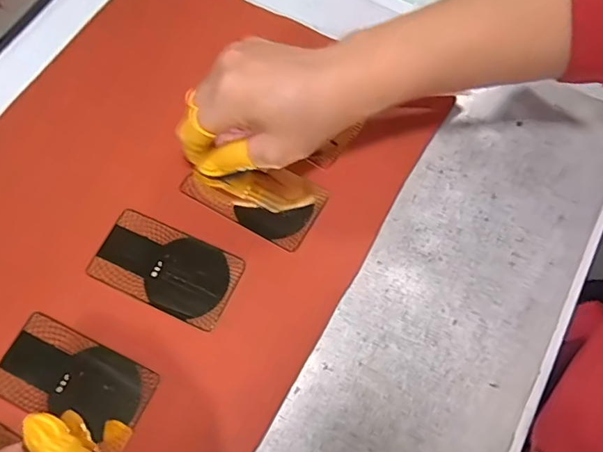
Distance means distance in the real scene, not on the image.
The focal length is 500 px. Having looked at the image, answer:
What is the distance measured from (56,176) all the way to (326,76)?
0.226 m

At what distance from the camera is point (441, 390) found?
0.930 feet

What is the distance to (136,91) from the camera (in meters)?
0.389

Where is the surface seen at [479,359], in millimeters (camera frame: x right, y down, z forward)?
(103, 78, 291)

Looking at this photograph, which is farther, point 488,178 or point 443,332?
point 488,178

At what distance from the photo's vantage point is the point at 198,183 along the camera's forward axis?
31.8 cm

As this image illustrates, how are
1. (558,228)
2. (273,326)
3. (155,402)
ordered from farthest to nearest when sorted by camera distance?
(558,228) → (273,326) → (155,402)

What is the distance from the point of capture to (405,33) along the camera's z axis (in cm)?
28.0

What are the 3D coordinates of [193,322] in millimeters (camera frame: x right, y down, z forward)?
(-62, 56, 282)

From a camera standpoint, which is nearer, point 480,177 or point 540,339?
point 540,339

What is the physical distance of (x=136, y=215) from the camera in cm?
30.8

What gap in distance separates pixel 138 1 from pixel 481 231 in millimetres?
307

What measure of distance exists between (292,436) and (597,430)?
14.4cm

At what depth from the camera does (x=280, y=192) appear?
0.319m

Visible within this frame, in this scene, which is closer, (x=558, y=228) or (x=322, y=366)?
(x=322, y=366)

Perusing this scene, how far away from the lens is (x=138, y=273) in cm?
29.3

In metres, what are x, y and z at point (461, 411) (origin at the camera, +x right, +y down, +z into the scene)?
(0.090, 0.104, 0.279)

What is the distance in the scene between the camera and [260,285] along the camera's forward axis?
29.4 centimetres

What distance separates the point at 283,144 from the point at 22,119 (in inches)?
8.62

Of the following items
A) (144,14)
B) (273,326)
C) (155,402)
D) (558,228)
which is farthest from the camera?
(144,14)

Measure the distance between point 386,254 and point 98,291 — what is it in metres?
0.177

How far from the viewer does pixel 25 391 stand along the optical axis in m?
0.262
